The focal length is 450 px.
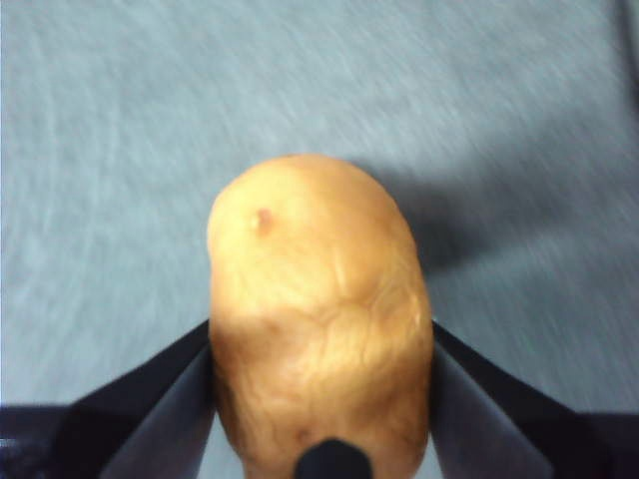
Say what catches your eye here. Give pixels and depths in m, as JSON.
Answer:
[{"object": "potato", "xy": [316, 299], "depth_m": 0.084}]

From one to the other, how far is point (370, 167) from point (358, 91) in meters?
0.024

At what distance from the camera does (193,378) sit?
0.097 metres

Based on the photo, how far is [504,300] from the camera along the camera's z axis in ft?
0.501

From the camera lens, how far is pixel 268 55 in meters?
0.141

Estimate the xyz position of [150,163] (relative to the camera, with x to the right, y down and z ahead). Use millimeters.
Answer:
(-56, -24, 143)

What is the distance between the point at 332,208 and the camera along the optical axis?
0.302ft

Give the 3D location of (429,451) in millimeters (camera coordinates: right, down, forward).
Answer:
(35, 74, 156)

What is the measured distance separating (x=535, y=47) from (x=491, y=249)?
0.066m

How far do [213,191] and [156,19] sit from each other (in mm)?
55

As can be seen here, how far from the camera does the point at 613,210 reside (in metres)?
0.151

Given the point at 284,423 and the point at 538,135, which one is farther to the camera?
the point at 538,135

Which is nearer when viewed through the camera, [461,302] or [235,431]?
[235,431]

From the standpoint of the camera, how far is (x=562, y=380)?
15.6 centimetres

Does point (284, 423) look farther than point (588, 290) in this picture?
No

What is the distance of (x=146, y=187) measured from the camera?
144 mm

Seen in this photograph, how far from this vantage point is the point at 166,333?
0.149 metres

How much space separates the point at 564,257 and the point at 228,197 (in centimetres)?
11.5
